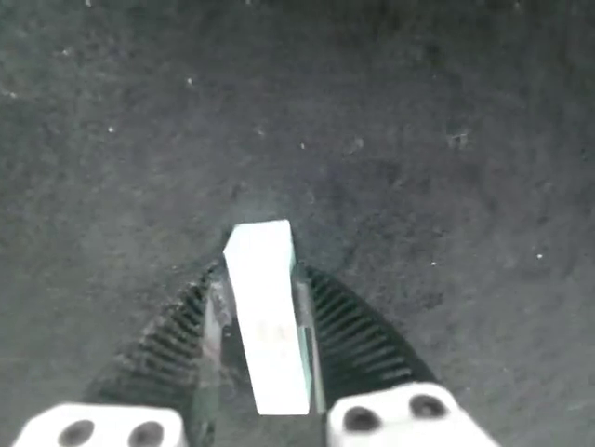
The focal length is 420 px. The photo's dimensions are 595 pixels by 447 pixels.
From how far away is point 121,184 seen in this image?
0.386 feet

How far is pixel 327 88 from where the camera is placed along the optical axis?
11.1cm

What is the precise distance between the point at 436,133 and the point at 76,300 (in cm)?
11.9

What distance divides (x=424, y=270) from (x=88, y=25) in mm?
117

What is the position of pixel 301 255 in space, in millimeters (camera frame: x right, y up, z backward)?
(3, -12, -132)

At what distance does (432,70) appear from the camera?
11.1cm

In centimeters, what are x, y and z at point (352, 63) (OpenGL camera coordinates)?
(1.6, 4.0, -10.9)

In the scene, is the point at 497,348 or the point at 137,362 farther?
the point at 497,348

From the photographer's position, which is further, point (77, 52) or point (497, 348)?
point (497, 348)

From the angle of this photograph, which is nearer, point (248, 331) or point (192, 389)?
point (192, 389)

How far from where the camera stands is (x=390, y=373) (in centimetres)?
8.9

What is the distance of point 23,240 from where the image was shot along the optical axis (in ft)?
0.40

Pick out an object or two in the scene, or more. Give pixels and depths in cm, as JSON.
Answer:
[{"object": "white block", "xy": [265, 318], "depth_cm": 12.4}]

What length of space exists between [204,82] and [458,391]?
14.2cm

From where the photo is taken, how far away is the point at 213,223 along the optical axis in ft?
0.41

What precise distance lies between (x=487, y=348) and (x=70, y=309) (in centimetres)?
14.3

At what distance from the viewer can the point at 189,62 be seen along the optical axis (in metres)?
0.11

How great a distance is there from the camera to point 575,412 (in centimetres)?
17.0
